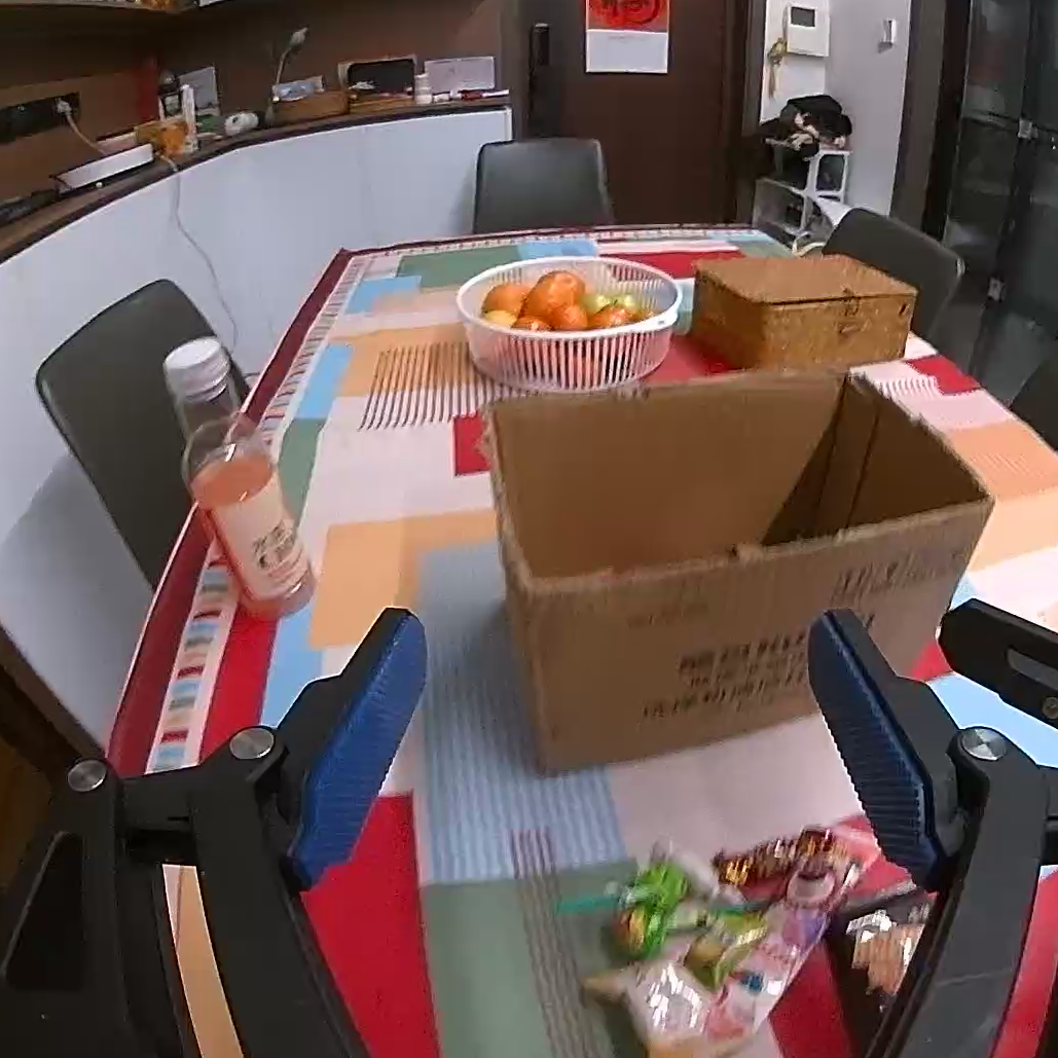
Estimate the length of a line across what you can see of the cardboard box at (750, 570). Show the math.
Physical span ≈ 20.1 cm
Edge pixels: (728, 375), (769, 724)
Span in pixels = √((769 - 728)² + (724 - 375)²) = 351 px
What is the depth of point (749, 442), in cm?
39.0
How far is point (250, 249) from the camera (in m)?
1.710
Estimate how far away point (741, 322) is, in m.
0.670
